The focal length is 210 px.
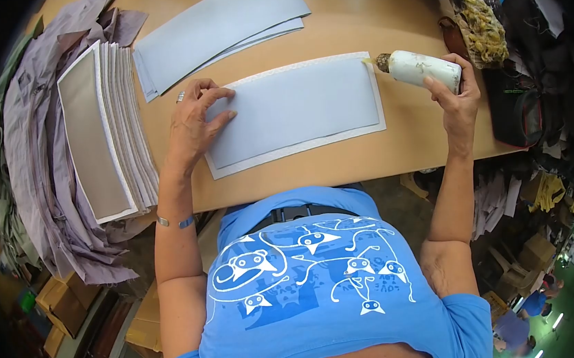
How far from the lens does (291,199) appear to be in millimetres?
293

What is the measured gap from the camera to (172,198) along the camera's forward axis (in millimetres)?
237

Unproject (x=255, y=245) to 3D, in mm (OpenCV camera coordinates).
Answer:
(-33, 67, 206)

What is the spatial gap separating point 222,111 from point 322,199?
0.19m

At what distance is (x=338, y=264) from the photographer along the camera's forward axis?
182mm

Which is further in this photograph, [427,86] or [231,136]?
[231,136]

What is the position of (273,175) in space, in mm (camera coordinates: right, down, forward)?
(-20, -6, 324)

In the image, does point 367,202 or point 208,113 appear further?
point 367,202

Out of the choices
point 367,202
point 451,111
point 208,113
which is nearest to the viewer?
point 451,111

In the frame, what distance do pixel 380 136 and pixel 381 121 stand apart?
0.03 m

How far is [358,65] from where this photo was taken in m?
0.27

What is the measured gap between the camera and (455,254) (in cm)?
20.9

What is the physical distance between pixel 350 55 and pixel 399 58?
0.08 metres

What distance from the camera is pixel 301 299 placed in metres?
0.16

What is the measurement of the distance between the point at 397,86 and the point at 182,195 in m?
0.35

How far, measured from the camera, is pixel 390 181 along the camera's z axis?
1.15 metres

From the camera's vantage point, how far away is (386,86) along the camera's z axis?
281 millimetres

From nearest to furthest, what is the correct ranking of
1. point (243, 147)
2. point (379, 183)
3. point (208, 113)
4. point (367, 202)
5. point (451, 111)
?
point (451, 111) → point (208, 113) → point (243, 147) → point (367, 202) → point (379, 183)

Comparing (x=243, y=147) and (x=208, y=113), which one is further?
(x=243, y=147)

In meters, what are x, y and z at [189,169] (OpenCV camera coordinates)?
(-0.123, -0.014, 0.245)

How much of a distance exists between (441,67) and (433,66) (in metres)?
0.01

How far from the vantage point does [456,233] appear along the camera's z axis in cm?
23.3

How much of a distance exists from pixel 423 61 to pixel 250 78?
23.2cm
